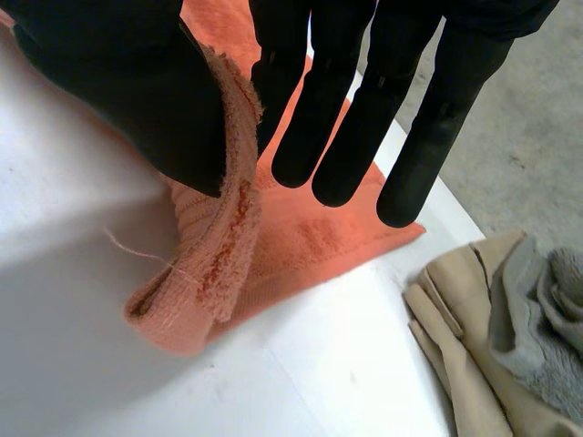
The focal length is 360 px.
Of pixel <545, 298> and pixel <543, 410>, the camera is farther from pixel <545, 298>.
The distance separating pixel <543, 410> and pixel <466, 360> is roughly 4.8 centimeters.
Weighing pixel <466, 360> against pixel <473, 226> for camera distance, the nearer is pixel <466, 360>.
With pixel <577, 336> set to zero depth, pixel <374, 233> sits at 9.8 centimeters.
In this image, the depth of pixel <499, 151> is roughly 57.6 centimeters.
